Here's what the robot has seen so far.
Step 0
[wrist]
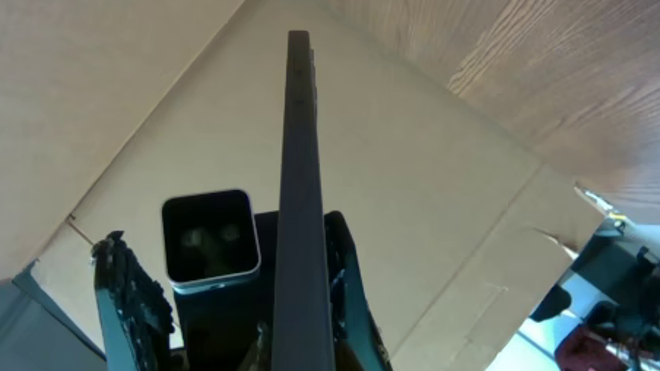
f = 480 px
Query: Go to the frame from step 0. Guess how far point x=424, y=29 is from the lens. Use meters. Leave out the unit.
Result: 0.729
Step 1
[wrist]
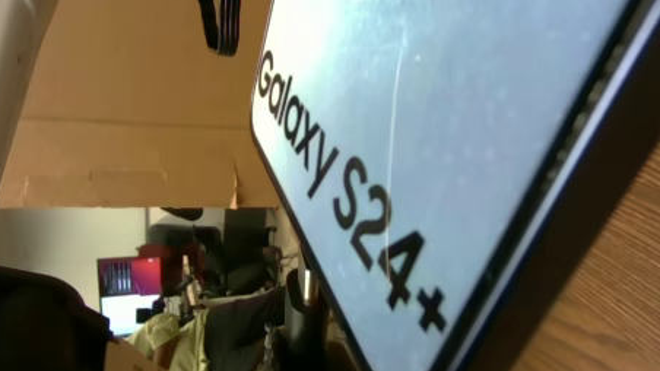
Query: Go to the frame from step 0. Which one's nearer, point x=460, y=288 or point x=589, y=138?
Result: point x=589, y=138
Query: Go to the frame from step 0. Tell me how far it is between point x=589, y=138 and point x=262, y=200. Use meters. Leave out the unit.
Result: 0.546
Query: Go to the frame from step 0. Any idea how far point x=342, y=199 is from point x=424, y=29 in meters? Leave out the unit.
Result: 0.334
